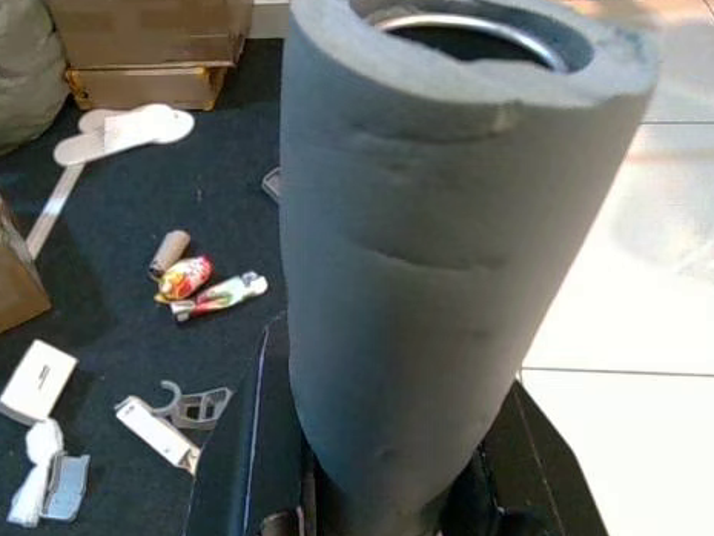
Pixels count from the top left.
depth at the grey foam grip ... 0.054 meters.
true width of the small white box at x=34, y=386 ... 0.072 meters.
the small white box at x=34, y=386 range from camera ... 0.908 meters.
